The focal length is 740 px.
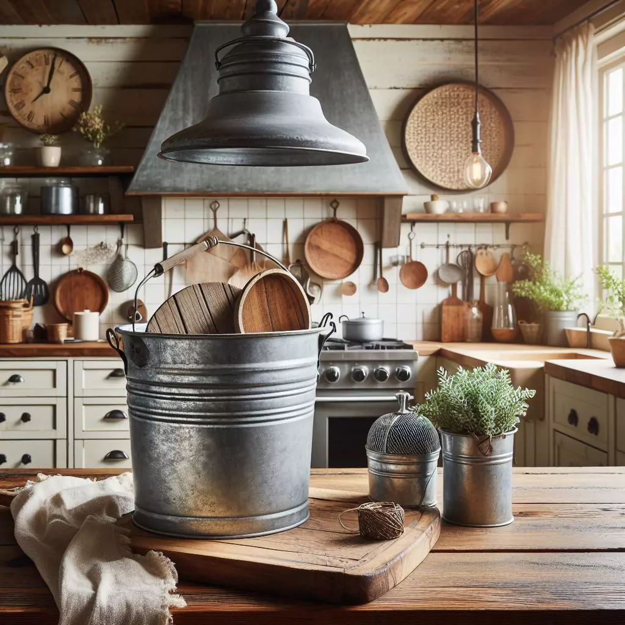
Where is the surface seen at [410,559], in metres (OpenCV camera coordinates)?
(0.14, 0.34, 1.03)

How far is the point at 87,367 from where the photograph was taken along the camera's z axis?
3.78 m

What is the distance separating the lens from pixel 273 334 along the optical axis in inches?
43.7

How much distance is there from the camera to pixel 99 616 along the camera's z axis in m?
0.91

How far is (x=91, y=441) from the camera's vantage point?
12.4 ft

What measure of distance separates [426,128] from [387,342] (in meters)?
1.33

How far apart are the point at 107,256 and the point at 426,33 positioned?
230cm

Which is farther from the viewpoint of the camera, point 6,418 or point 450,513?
point 6,418

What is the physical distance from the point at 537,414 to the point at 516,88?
2250 millimetres

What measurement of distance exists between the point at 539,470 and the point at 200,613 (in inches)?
35.9

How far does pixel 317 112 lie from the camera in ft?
4.39

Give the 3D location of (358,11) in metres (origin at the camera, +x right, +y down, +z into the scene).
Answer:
(0.25, -1.67, 4.10)

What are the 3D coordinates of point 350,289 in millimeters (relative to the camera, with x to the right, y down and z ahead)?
(225, -135, 4375)

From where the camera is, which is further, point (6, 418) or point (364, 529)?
point (6, 418)

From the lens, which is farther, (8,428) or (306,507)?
(8,428)

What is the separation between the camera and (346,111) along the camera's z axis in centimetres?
400

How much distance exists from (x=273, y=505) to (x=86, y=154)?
11.4 feet

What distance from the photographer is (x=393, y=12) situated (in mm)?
4152

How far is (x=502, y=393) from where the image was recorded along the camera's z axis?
3.99 feet

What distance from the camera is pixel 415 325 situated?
4.43 meters

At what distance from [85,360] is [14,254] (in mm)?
970
